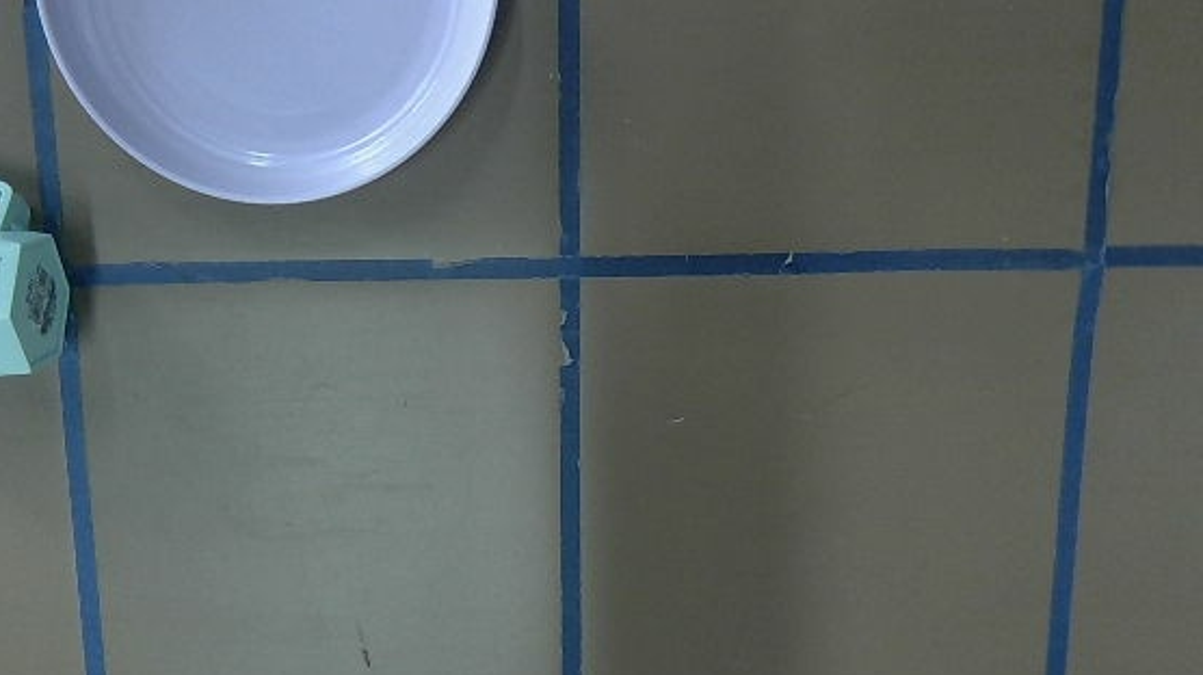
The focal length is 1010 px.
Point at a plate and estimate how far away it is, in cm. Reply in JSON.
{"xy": [267, 20], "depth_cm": 45.0}
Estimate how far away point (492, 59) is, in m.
0.457
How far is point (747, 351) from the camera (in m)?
0.484
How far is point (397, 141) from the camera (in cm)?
45.1
